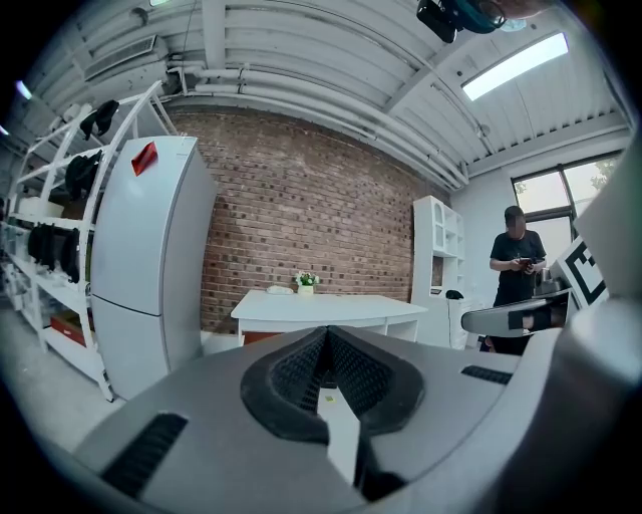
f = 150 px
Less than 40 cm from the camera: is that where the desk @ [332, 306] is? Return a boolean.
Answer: false
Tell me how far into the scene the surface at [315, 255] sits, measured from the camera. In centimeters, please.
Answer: ~129.2 cm
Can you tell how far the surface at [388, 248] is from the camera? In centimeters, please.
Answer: ~158.8 cm
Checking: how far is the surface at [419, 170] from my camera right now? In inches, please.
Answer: ~74.4 in
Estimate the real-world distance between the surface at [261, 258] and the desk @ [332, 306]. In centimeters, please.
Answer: ~66.0 cm
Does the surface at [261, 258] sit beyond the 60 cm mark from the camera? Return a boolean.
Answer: true
